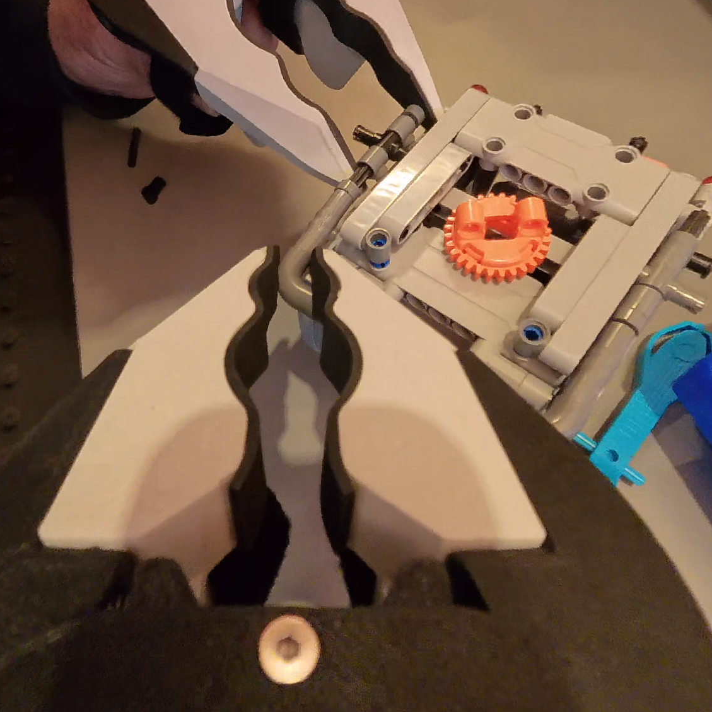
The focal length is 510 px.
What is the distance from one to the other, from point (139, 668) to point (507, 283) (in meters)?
0.129

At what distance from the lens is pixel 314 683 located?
51 millimetres

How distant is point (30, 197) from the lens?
27.4 cm

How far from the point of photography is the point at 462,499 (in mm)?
73

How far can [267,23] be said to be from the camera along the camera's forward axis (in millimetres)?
202

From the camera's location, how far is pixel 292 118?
15.3 centimetres

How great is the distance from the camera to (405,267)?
15.2 centimetres

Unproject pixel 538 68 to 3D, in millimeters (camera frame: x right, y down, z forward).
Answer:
(108, -177, 305)

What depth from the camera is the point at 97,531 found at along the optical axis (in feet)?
0.207

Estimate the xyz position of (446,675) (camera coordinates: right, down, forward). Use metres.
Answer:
(0.008, 0.029, 0.053)

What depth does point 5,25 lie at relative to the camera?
239 mm

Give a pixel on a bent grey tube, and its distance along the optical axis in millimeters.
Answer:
(296,277), 145 millimeters
